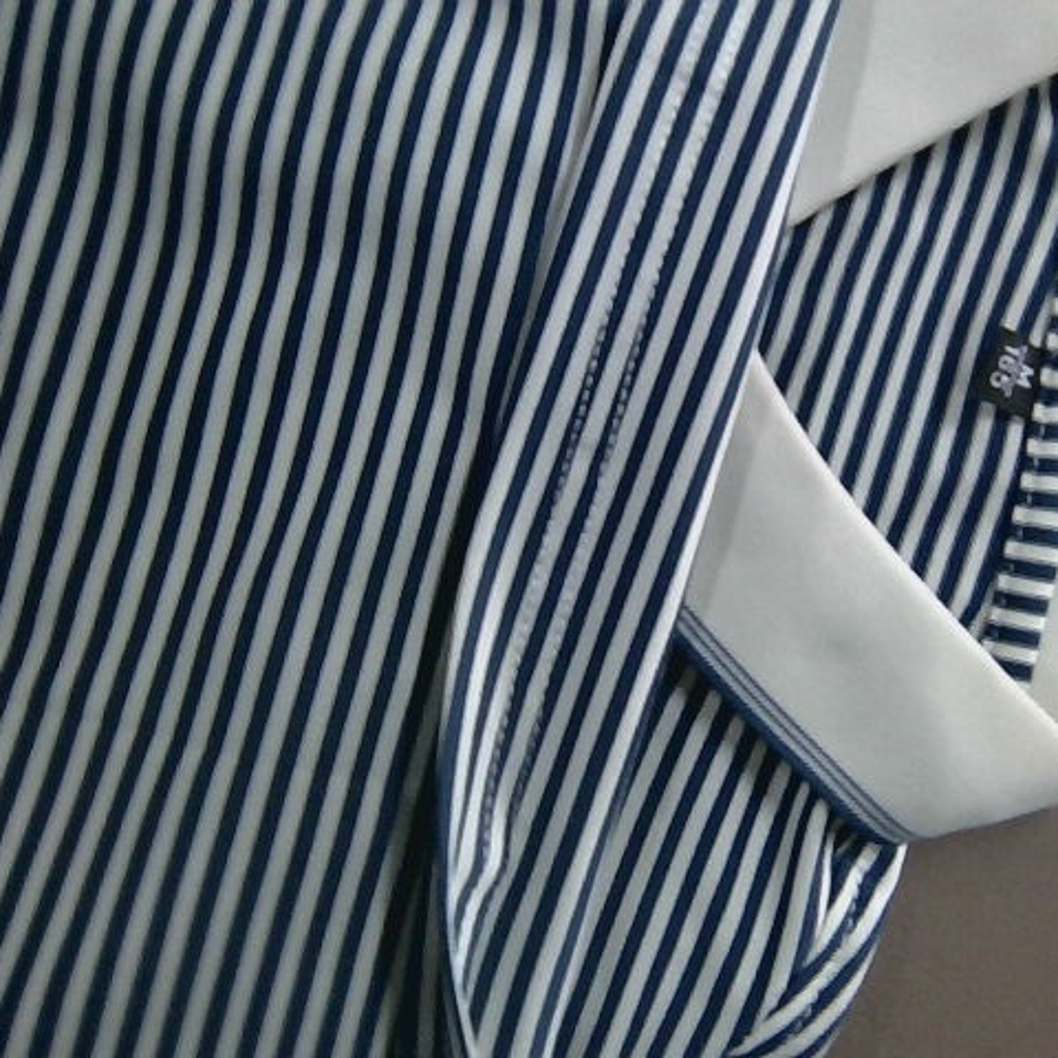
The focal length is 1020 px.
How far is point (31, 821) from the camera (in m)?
0.170
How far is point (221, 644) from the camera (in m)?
0.175
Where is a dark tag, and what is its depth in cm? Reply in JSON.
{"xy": [1010, 364], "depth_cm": 19.5}
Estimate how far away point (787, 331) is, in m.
0.191
